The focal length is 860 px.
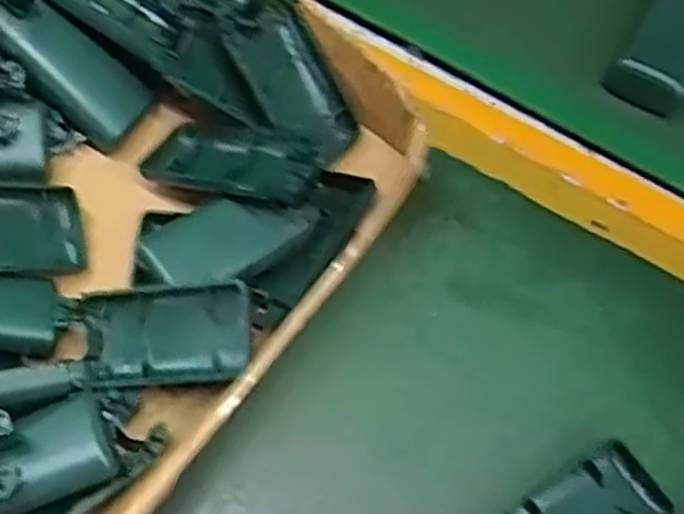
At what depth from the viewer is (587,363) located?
16.56 inches

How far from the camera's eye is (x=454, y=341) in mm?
430

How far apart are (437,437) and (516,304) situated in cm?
8.0

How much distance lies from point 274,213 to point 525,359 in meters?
0.141

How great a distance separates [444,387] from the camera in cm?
42.1

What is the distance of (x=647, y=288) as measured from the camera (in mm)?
444

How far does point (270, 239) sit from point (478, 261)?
108 millimetres

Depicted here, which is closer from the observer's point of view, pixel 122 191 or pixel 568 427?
pixel 568 427

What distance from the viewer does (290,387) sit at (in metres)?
0.425

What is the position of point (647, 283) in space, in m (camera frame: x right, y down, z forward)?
(0.151, 0.014, 0.446)

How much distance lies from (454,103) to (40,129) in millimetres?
226

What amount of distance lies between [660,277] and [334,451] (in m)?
0.185

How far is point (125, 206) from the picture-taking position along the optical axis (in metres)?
0.450

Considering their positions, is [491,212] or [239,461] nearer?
[239,461]

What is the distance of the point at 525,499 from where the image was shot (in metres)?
0.394

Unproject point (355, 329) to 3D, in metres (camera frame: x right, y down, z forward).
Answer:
(0.006, 0.037, 0.436)

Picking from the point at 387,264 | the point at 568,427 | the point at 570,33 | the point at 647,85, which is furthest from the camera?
the point at 570,33

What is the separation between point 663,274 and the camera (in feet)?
1.472

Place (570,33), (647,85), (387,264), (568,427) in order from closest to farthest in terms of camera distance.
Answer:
(568,427) → (387,264) → (647,85) → (570,33)

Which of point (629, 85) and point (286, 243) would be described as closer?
point (286, 243)

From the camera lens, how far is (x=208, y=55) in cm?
44.7

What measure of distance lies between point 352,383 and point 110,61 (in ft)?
0.699

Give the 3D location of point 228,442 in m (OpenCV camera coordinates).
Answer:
(-0.056, 0.091, 0.411)
